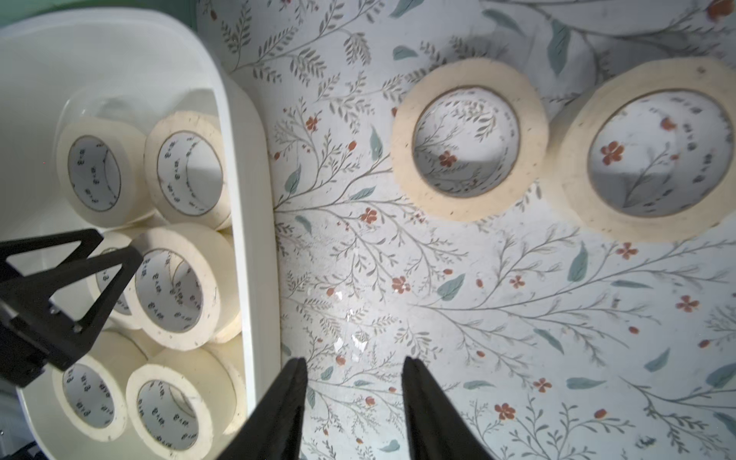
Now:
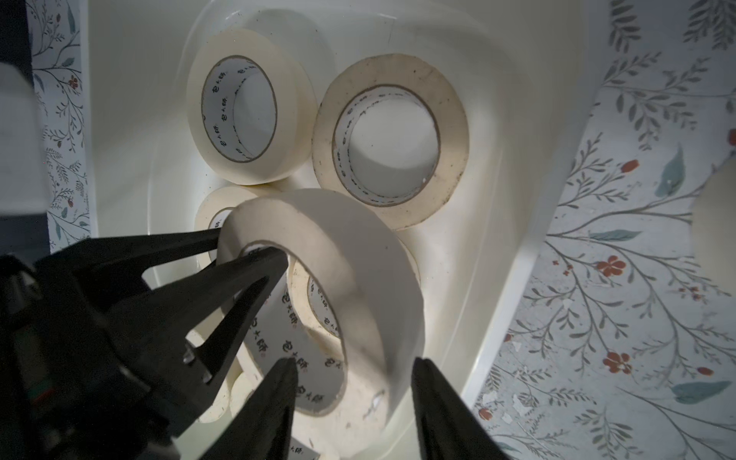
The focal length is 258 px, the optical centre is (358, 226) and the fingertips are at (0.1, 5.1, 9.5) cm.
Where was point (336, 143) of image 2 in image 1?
[163, 179]
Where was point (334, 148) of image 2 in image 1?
[162, 183]
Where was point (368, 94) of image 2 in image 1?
[171, 141]
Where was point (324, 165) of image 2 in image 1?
[158, 197]
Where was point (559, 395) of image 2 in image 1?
[378, 324]
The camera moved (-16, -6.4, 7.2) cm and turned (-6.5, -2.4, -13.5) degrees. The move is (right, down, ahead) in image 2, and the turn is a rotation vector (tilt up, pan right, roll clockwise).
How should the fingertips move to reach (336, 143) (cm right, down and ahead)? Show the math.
In image 1: (163, 179)
Lens distortion: small
Without the rotation = (163, 179) rotated by (6.5, 2.4, 13.5) degrees = (192, 106)
Disparity in x = 192 - 336 = -144 px
Pixels from centre = 192 - 358 = -166 px
Depth = (focal length * move right - pixels from centre * move ahead) / disparity = (258 * (-16) - (-166) * 7.2) / (-144) = (-4128 - (-1195.2)) / (-144) = -2932.8 / (-144) = 20.4 cm
Right of the camera ≈ -1.7 cm
Down from the camera ≈ -6.1 cm
From the fingertips = (right, down, depth) - fingertips = (-1.7, -6.1, 20.4) - (0.1, 5.1, 9.5) = (-1.8, -11.2, 10.9) cm
Would closing now pinch that exact spot? no
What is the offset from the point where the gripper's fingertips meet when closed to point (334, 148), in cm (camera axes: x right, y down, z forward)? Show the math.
In image 1: (162, 183)
Lens distortion: small
Without the rotation = (162, 183) rotated by (6.5, 2.4, 13.5) degrees = (191, 110)
Disparity in x = 191 - 334 = -143 px
Pixels from centre = 191 - 358 = -167 px
Depth = (focal length * move right - pixels from centre * move ahead) / disparity = (258 * (-16) - (-167) * 7.2) / (-143) = (-4128 - (-1202.4)) / (-143) = -2925.6 / (-143) = 20.5 cm
Right of the camera ≈ -1.9 cm
Down from the camera ≈ -5.8 cm
From the fingertips = (right, down, depth) - fingertips = (-1.9, -5.8, 20.5) - (0.1, 5.1, 9.5) = (-2.0, -10.9, 11.0) cm
Would closing now pinch that exact spot? no
